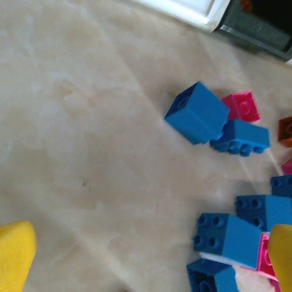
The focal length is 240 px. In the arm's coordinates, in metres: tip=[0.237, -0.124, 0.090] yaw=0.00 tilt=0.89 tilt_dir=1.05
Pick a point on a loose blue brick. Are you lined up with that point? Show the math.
Loose blue brick: pixel (230, 237)
Going straight down, the gripper lands at: (89, 228)
Error right in the image ~ 0.097 m
Error up in the image ~ -0.007 m
Image right, in the arm's axes = (cos(yaw), sin(yaw)) = (cos(0.00), sin(0.00)) = (1.000, 0.000)
Image up, in the arm's axes = (-sin(yaw), cos(yaw)) = (0.000, 1.000)
Move = error right * image right + error up * image up = 0.097 * (1.000, 0.000) + (-0.007) * (0.000, 1.000) = (0.097, -0.007) m
New position = tip + move = (0.237, -0.124) + (0.097, -0.007) = (0.334, -0.131) m
Length of the move = sqrt(0.097**2 + (-0.007)**2) = 0.097 m
Lined up (within 0.02 m)? 0.097 >= 0.02, so no
